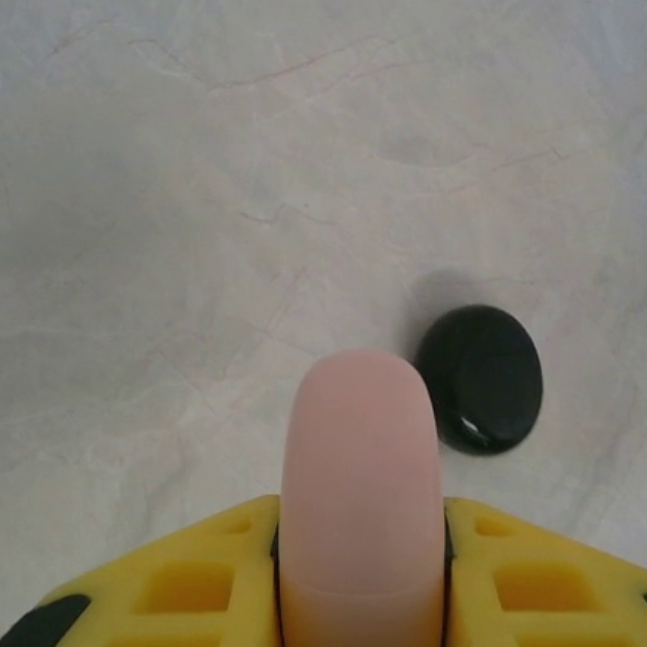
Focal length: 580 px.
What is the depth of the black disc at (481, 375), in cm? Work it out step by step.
Actual size ~ 4.7 cm
Edges: (458, 308), (507, 449)
Apparent size = sqrt((507 - 458)**2 + (449 - 308)**2) = 149 px
Depth = focal length * actual size / apparent size = 580 * 4.7 / 149 = 18.3 cm
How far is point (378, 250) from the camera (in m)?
0.188
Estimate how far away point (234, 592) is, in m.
0.061
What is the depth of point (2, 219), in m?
0.124
